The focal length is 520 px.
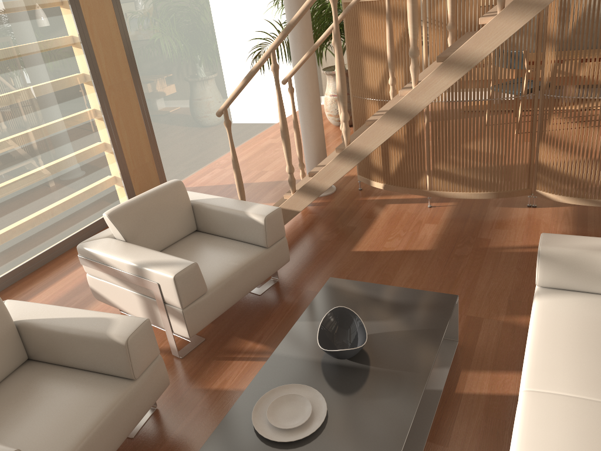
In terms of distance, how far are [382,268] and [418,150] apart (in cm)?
112

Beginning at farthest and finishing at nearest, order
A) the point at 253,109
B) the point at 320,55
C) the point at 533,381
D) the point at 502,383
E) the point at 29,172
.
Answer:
the point at 253,109 > the point at 320,55 > the point at 29,172 > the point at 502,383 > the point at 533,381

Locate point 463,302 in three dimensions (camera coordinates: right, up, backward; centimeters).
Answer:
(95, -45, -303)

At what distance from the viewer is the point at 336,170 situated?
3.19m

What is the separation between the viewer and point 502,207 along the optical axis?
407 cm

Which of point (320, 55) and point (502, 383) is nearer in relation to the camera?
point (502, 383)

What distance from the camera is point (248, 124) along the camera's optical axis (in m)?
6.74

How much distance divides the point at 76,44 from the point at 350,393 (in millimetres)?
3732

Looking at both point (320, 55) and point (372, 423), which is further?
point (320, 55)

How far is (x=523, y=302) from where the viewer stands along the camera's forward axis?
2954 millimetres

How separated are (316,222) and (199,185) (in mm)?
1706

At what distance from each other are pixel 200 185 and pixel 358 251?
2325mm

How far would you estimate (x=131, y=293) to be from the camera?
115 inches

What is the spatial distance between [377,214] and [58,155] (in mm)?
2646

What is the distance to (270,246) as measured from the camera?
125 inches

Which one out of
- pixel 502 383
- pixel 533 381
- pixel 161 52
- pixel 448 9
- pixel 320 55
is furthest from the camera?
pixel 320 55

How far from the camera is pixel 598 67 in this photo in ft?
18.3

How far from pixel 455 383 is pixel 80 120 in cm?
364

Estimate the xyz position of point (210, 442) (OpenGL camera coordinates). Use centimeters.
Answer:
(-34, -82, -196)

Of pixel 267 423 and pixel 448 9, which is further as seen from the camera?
pixel 448 9

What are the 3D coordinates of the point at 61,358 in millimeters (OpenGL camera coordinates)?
(-1074, -597, -2338)

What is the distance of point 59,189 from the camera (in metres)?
4.29

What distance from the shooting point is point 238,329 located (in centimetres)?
308
